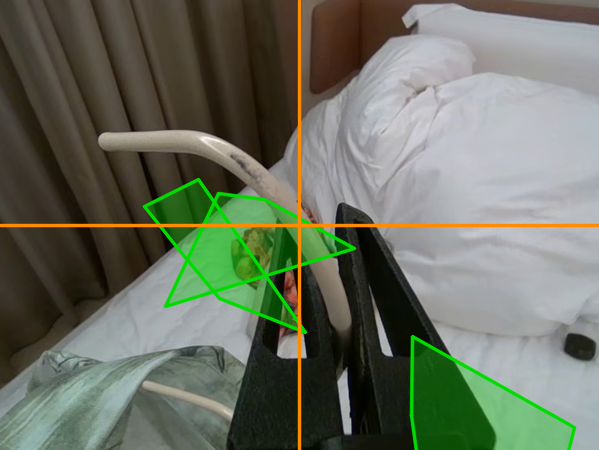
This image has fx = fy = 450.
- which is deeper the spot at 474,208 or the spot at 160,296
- the spot at 160,296
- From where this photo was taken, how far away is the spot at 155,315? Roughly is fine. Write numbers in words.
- one hundred eight centimetres
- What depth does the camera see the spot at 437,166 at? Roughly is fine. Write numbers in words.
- ninety-six centimetres
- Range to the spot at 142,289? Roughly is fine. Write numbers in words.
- one hundred fifteen centimetres
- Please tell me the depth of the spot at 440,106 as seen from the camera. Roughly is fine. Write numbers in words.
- one hundred four centimetres
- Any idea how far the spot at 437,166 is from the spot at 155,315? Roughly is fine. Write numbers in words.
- seventy-four centimetres
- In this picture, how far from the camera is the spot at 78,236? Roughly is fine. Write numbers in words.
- one hundred eighty-three centimetres
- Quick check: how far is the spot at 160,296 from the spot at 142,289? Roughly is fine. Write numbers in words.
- six centimetres
